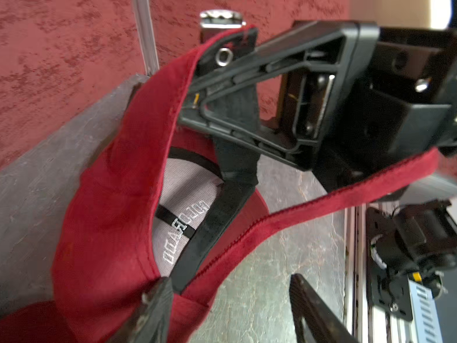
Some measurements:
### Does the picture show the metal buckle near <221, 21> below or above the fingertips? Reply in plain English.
In the picture, the metal buckle near <221, 21> is above the fingertips.

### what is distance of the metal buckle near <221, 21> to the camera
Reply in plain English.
Close to 8.6 centimetres.

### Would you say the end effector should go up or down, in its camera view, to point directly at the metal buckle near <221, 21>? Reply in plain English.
Needs to go up.

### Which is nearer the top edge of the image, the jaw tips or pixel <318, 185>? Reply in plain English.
Pixel <318, 185> is closer to the top edge than the jaw tips.

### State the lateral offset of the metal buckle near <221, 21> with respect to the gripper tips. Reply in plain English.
Probably 0.4 centimetres to the left.

